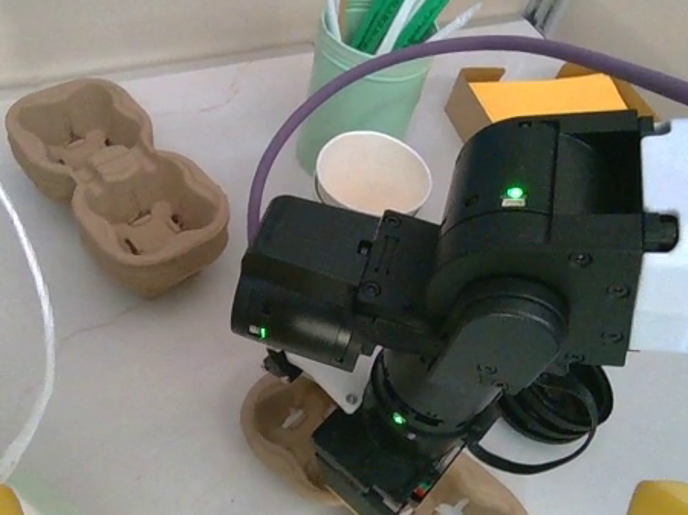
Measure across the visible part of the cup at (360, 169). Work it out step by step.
Real span: about 8.8 cm
Edge pixels: (317, 159), (430, 186)
Apparent span = sqrt((430 - 317)^2 + (186 - 159)^2) = 116 px
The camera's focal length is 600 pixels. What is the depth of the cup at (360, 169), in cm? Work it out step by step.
Depth = focal length * real span / apparent span = 600 * 8.8 / 116 = 45.5 cm
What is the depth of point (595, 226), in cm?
17.6
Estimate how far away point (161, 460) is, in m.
0.433
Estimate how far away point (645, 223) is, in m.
0.173
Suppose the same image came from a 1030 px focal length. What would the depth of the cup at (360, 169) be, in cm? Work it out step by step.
Depth = focal length * real span / apparent span = 1030 * 8.8 / 116 = 78.1 cm
